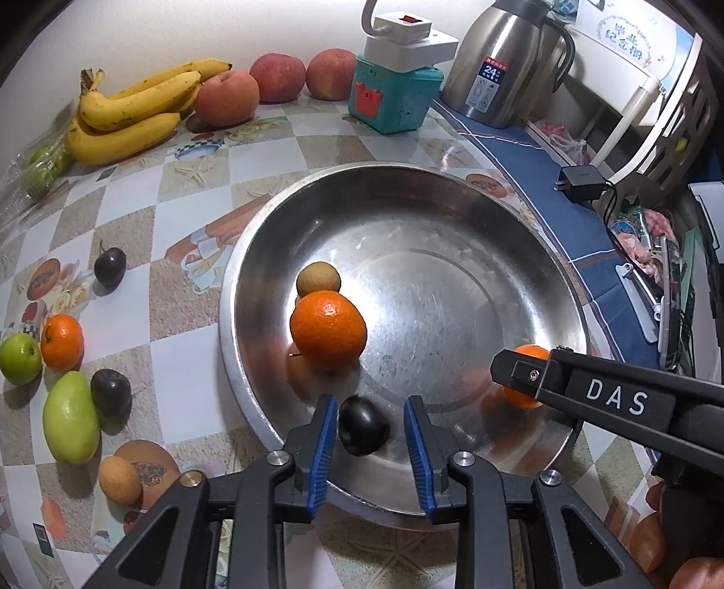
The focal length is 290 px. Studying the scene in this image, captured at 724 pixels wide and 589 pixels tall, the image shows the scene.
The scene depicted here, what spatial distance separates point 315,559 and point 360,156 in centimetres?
30.8

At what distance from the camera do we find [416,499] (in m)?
0.11

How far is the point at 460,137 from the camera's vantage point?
0.33m

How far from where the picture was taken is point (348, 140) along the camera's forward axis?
27.3cm

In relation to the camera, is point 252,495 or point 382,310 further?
point 382,310

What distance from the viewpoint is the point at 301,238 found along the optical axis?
183 mm

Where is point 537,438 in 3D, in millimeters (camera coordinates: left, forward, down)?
(-108, 138, 85)

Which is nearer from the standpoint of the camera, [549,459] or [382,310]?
[549,459]

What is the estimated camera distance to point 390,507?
0.10 m

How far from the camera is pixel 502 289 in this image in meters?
0.21

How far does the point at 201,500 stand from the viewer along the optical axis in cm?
5.3

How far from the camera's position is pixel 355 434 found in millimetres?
124

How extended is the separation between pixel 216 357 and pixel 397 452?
112mm

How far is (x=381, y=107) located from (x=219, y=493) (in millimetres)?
335

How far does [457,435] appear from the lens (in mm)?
147

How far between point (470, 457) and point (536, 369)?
2.53 inches

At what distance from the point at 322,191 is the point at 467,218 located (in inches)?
4.59

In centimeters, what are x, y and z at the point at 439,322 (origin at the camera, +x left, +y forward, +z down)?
(-5.0, 18.3, 1.8)

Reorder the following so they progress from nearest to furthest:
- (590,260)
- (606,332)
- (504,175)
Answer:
(606,332) → (590,260) → (504,175)

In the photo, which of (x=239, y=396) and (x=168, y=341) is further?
(x=168, y=341)

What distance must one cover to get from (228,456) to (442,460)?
0.357ft

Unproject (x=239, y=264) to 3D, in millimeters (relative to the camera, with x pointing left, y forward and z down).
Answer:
(62, 141, -17)

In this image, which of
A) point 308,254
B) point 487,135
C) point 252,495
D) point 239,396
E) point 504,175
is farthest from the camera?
point 487,135
